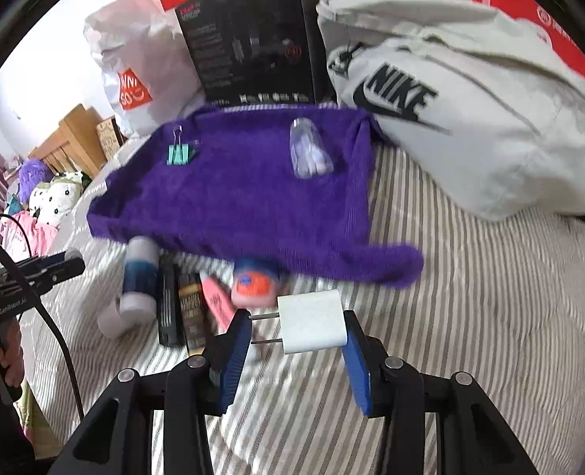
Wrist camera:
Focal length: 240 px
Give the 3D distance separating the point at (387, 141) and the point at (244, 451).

About 33.5 cm, straight-line.

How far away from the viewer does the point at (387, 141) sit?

Approximately 26.1 cm.

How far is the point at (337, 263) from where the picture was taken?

About 15.1 cm.

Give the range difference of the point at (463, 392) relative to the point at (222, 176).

Estimated -21.9 cm.

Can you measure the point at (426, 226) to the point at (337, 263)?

approx 10.7 cm

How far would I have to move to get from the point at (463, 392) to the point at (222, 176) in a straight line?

roughly 28.5 cm

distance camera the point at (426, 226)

I'd say 19.7 cm.

